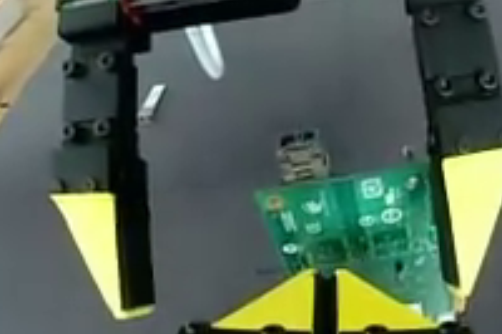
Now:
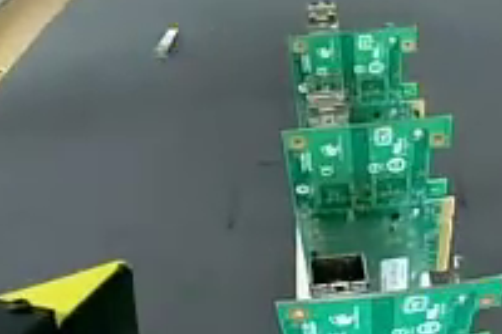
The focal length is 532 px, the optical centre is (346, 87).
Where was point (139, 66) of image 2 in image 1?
hidden
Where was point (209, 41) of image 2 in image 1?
[201, 91]
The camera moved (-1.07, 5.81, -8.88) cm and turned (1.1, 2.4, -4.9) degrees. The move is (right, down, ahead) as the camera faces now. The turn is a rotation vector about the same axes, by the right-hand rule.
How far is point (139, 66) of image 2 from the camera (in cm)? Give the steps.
Match in image 1: hidden, so can't triangulate
Depth by eye ≈ 55.4 cm
